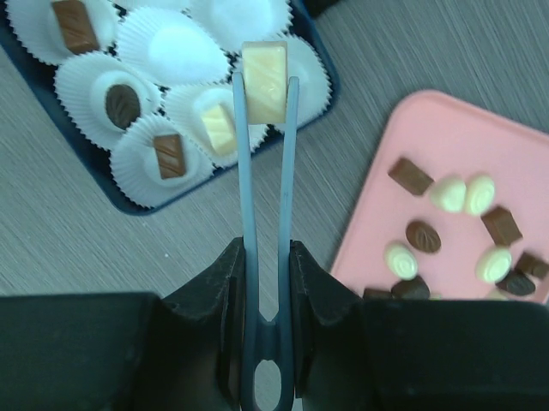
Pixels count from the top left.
how long the cream-white chocolate seen at 263,57 in real life

3.5 centimeters

What gripper opening do I need for the cream-white chocolate seen at 263,57?

1.9 centimeters

the depth at the cream-white chocolate seen at 263,57?

14.4 centimeters

Tell me: the brown bar seen at 73,19 or the pink tray, which is nearer the camera?

the brown bar

